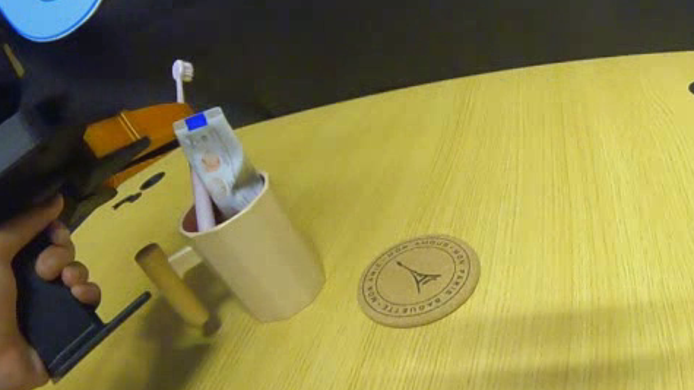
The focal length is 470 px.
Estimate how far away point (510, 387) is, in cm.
23.2
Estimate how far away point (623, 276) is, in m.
0.265
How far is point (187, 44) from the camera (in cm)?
60.9
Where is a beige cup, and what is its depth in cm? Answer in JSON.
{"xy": [263, 265], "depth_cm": 31.8}
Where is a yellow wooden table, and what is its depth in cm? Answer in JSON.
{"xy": [669, 289], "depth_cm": 24.4}
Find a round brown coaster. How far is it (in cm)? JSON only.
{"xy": [420, 279], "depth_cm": 32.7}
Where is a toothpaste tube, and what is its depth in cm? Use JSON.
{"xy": [208, 148], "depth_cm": 29.4}
